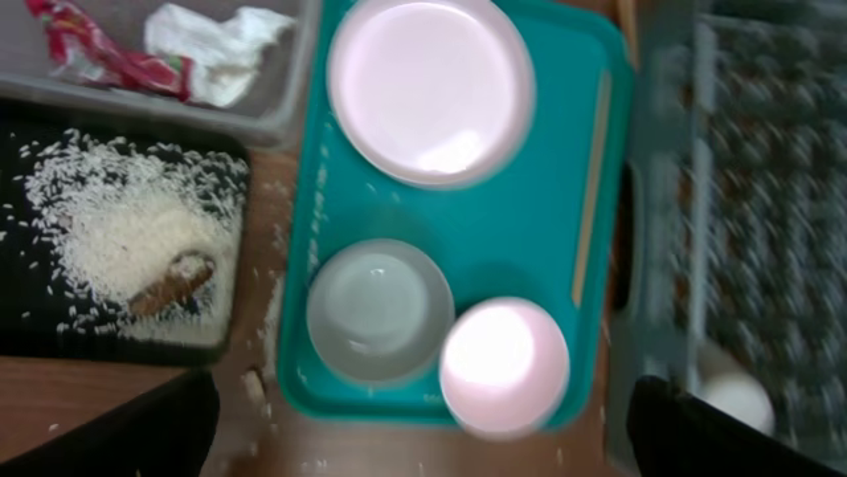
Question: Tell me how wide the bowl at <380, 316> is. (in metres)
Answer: 0.128 metres.

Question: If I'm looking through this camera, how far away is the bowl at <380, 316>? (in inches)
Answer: 15.7 inches.

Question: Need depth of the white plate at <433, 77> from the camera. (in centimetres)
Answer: 39.5 centimetres.

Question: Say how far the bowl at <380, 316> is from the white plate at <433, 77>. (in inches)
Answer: 8.9 inches.

